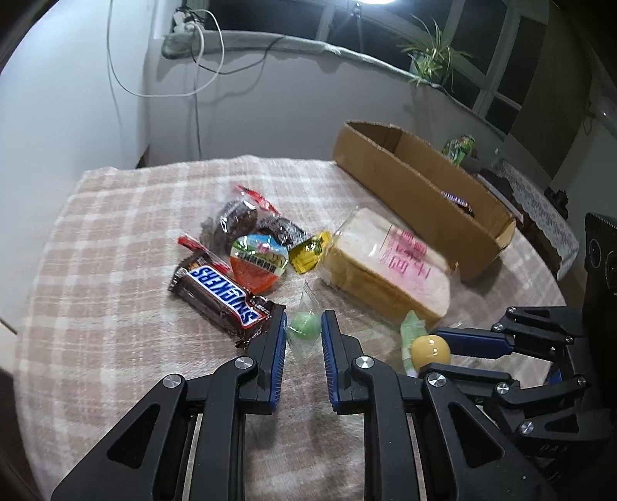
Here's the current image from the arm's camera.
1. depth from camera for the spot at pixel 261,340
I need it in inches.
3.6 in
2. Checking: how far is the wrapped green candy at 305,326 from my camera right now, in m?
0.113 m
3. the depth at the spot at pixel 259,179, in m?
0.246 m
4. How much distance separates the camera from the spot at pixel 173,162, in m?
0.586 m
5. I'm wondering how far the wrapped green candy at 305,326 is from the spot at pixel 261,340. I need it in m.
0.027 m
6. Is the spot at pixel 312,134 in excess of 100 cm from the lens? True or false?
false
